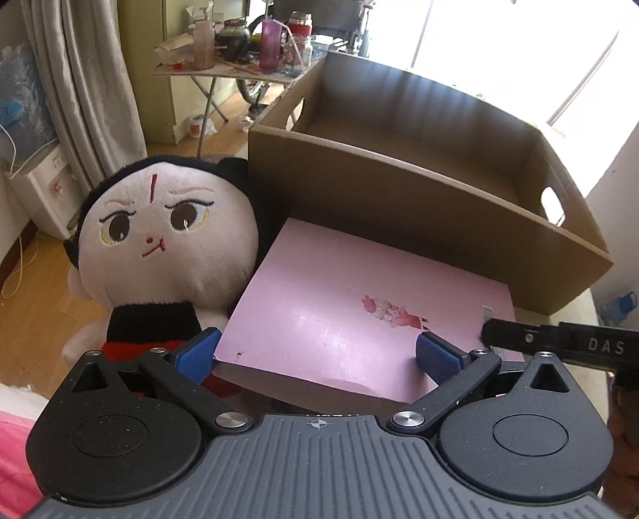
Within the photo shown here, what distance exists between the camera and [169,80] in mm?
888

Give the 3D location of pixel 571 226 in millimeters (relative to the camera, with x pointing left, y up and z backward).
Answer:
(-298, 46, -264)

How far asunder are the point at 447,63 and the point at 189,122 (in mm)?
1761

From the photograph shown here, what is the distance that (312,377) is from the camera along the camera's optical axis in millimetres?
137

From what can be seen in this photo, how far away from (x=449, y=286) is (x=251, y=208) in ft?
0.502

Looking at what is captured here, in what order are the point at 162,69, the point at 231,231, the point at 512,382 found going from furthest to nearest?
the point at 162,69, the point at 231,231, the point at 512,382

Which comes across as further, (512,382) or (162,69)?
(162,69)

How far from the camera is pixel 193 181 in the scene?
186mm

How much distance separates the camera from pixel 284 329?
0.501 feet

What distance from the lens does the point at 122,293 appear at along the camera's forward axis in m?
0.159

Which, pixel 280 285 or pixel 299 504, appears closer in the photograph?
pixel 299 504

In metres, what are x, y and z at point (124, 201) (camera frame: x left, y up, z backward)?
(0.132, 0.042, -0.167)

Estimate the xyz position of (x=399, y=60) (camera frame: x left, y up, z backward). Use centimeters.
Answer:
(-56.2, 146.4, -174.3)

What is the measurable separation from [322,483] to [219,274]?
15.5 cm

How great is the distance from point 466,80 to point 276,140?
7.342ft

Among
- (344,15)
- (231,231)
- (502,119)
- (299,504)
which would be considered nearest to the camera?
(299,504)

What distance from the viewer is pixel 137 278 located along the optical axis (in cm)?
16.0

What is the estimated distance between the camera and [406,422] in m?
0.060

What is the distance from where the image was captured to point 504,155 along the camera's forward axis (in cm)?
39.9

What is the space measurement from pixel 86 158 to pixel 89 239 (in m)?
0.871

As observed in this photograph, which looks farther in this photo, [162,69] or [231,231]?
[162,69]

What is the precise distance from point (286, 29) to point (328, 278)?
2.661 ft

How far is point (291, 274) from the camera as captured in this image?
0.594ft
